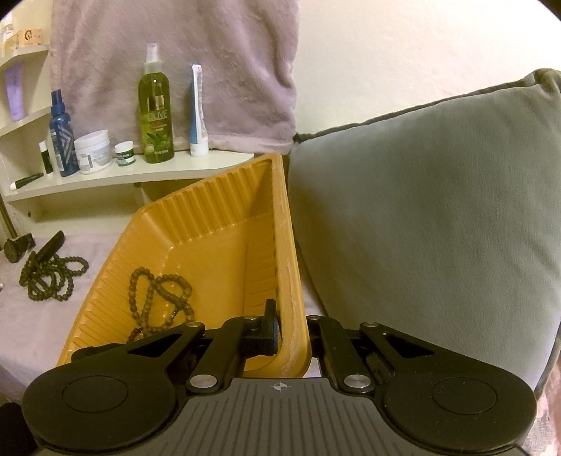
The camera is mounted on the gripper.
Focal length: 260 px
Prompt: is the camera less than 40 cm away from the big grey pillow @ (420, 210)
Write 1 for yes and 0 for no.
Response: 1

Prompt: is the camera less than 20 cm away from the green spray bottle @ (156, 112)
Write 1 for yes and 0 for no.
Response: 0

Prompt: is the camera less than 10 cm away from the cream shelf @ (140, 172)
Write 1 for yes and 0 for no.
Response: 0

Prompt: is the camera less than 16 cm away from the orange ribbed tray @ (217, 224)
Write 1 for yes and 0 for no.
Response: 0

